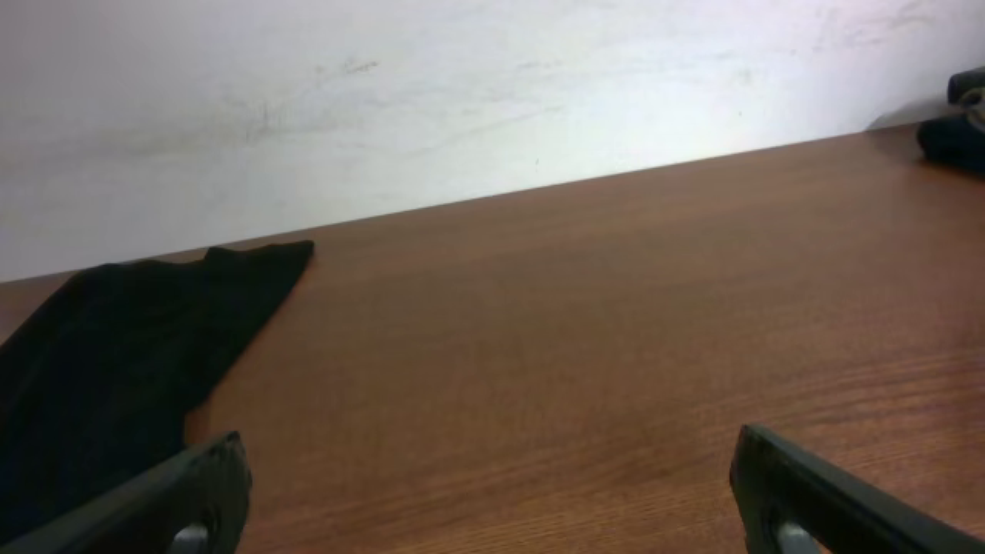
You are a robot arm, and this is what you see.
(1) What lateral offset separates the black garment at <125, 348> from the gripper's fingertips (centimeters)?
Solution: Measured left/right from the fingertips, the black garment at <125, 348> sits 30.7 centimeters to the left.
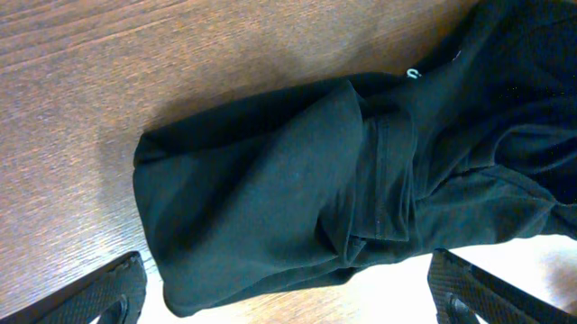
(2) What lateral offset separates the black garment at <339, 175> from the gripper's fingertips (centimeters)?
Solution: Measured left/right from the fingertips, the black garment at <339, 175> sits 3.3 centimeters to the right.
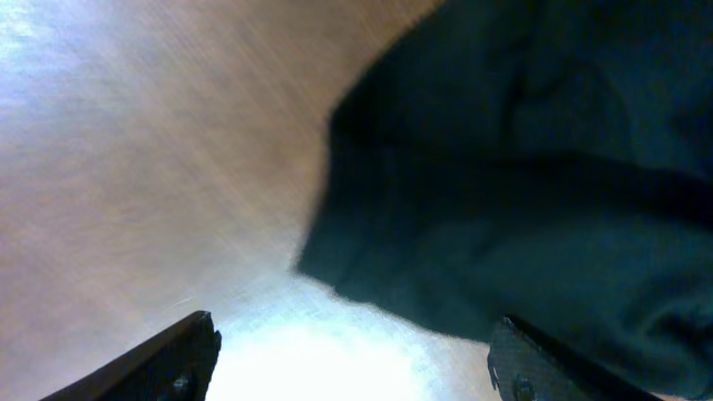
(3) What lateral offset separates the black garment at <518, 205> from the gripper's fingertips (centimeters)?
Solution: Measured left/right from the fingertips, the black garment at <518, 205> sits 6.1 centimeters to the right.
